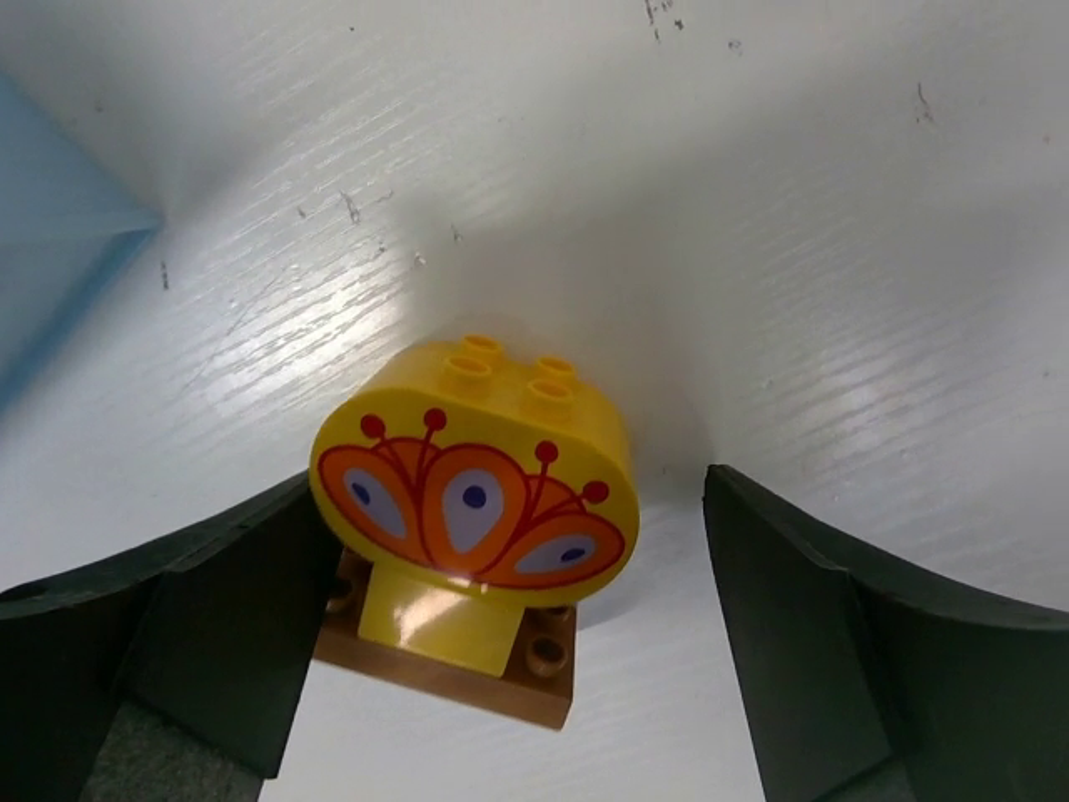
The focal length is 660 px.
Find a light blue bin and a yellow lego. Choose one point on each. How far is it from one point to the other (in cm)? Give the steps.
Light blue bin: pixel (72, 226), depth ≈ 11.9 cm
Yellow lego: pixel (473, 468), depth ≈ 10.6 cm
Gap in the image plane ≈ 8.7 cm
Depth gap = 11.9 - 10.6 = 1.3 cm
Straight-line distance = √(gap in the image plane² + depth gap²) = √(8.7² + 1.3²) = 8.8 cm
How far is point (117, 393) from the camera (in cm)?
15.6
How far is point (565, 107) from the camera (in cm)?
12.8
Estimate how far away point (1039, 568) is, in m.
0.15
